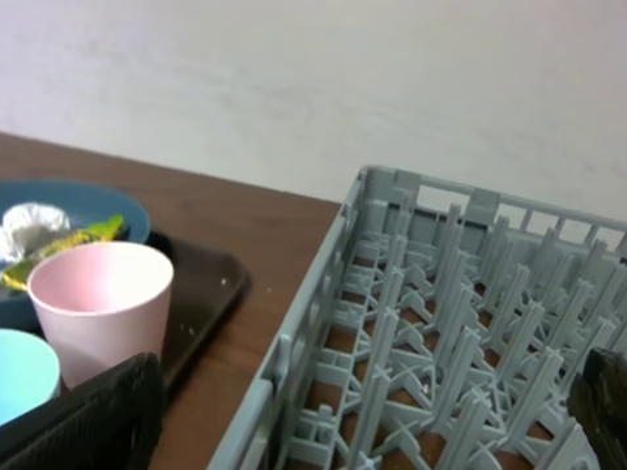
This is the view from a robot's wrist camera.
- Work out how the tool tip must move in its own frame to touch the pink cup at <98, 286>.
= 181 mm to the left, 81 mm down, 172 mm forward
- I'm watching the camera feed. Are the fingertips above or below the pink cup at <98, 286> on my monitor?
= below
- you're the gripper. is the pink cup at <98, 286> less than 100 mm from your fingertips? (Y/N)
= N
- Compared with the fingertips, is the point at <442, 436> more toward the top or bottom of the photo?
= bottom
